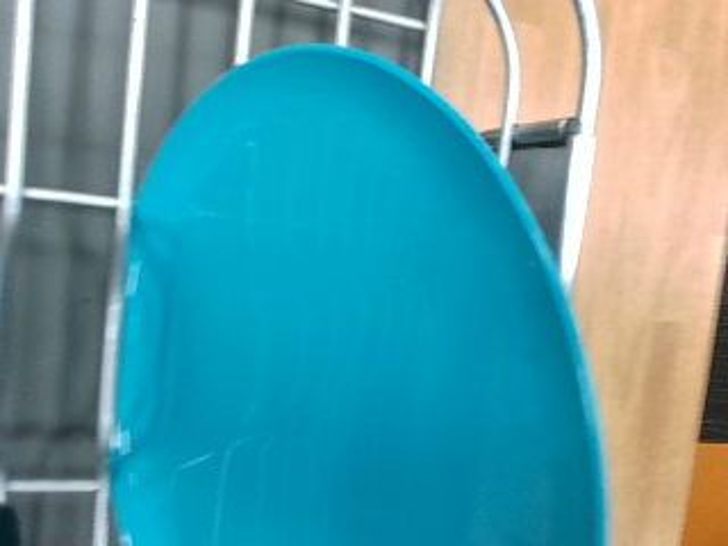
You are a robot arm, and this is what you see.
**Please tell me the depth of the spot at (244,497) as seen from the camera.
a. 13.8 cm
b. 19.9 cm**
b. 19.9 cm

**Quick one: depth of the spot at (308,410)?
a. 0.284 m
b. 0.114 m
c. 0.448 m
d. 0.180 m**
d. 0.180 m

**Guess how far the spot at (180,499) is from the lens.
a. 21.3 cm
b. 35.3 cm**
a. 21.3 cm

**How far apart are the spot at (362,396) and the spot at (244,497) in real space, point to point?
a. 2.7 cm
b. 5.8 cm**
b. 5.8 cm

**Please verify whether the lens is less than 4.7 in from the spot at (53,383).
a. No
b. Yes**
a. No

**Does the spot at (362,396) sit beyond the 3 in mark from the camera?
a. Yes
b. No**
a. Yes

